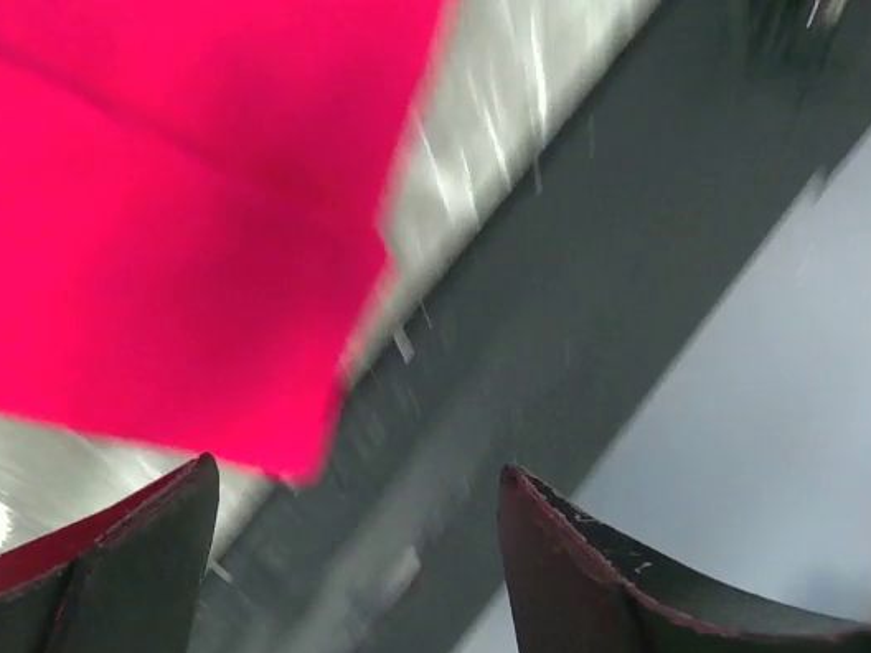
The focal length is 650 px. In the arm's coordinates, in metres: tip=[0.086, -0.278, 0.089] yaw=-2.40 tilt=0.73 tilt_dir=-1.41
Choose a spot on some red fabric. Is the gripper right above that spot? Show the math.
Red fabric: at (117, 198)
Spot straight below the gripper: (267, 395)
Error right in the picture ≈ -0.041 m
Error up in the picture ≈ 0.062 m
Picture right, in the arm's axes = (cos(yaw), sin(yaw)) = (cos(-2.40), sin(-2.40)) = (-0.737, -0.675)
Picture up, in the arm's axes = (-sin(yaw), cos(yaw)) = (0.675, -0.737)
Move = error right × picture right + error up × picture up = -0.041 × (-0.737, -0.675) + 0.062 × (0.675, -0.737) = (0.072, -0.018) m
Goal = tip + move = (0.086, -0.278) + (0.072, -0.018) = (0.158, -0.296) m
Length of the move = √(0.072² + (-0.018)²) = 0.074 m
Lined up (within 0.02 m)? 0.074 ≥ 0.02, so no
